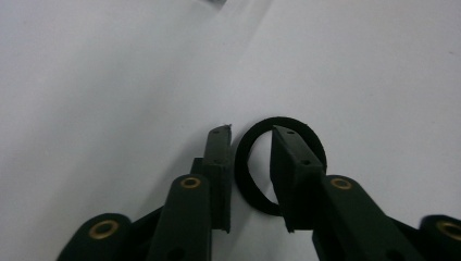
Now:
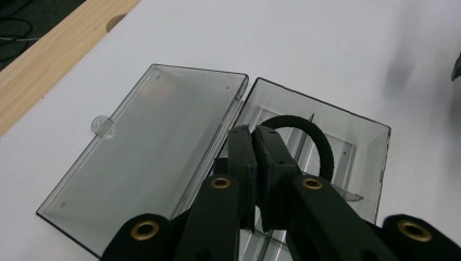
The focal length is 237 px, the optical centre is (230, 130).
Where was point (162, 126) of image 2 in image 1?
out of view
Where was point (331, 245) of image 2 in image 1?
on the gripper
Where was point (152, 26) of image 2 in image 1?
out of view
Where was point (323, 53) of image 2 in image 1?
out of view
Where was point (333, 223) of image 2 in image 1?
on the gripper
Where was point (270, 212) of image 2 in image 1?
on the gripper
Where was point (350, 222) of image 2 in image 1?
on the gripper
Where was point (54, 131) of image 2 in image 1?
out of view
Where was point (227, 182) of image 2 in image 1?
on the gripper
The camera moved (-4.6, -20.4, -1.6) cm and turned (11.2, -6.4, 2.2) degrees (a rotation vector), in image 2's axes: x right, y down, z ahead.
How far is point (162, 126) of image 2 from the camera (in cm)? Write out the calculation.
Same point in image 1: out of view, so can't triangulate
Depth ~ 24.2 cm
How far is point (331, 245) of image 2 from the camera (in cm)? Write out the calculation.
Same point in image 1: it moves with the camera, so can't triangulate
Depth ~ 5.0 cm
